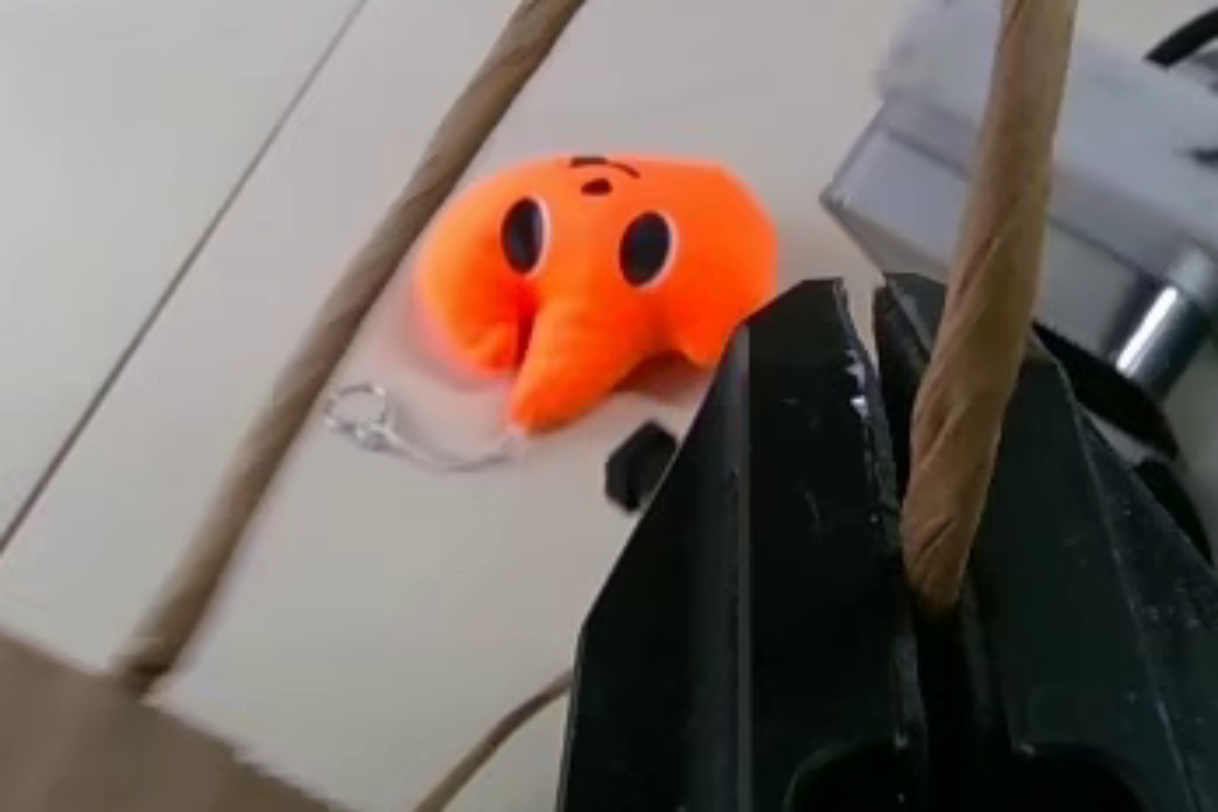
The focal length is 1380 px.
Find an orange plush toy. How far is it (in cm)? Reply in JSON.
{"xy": [568, 271], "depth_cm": 37.6}
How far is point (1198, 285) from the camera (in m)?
0.166
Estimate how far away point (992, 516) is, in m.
0.067
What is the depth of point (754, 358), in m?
0.081
